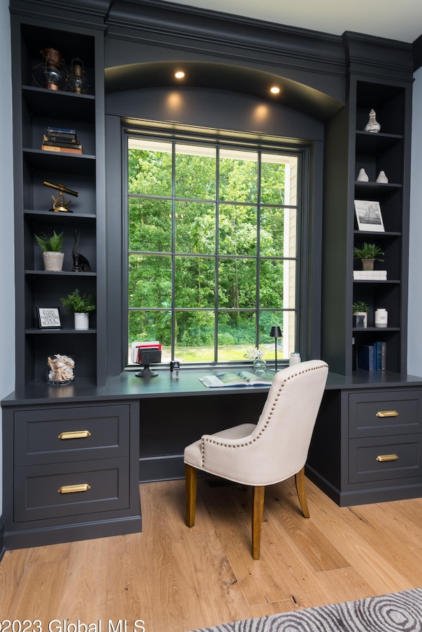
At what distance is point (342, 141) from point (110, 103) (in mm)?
1635

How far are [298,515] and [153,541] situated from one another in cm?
89

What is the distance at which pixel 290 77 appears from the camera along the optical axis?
262cm

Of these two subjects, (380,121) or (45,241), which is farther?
(380,121)

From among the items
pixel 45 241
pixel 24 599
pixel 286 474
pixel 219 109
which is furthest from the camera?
pixel 219 109

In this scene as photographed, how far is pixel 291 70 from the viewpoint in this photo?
103 inches

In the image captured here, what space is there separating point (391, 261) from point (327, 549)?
2050 mm

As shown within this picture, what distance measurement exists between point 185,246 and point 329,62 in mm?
1584

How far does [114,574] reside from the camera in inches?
70.2

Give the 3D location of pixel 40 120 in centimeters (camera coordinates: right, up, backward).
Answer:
(-109, 125, -248)

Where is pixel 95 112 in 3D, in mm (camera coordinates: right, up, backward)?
(-687, 1206, -2313)

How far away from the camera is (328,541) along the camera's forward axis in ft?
6.79

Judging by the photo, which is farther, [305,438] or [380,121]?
[380,121]

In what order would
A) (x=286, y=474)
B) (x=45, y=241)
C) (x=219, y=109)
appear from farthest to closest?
1. (x=219, y=109)
2. (x=45, y=241)
3. (x=286, y=474)

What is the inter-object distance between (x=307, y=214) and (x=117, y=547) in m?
2.62

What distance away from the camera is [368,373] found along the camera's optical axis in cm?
284

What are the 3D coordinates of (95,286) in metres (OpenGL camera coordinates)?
(-0.77, 0.19, -2.57)

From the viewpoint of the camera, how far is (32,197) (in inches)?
97.9

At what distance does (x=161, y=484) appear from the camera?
2.72m

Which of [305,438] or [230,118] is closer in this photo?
[305,438]

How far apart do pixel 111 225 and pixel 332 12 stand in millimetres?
1911

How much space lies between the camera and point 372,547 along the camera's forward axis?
2.02m

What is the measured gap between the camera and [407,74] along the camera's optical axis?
2.78 m
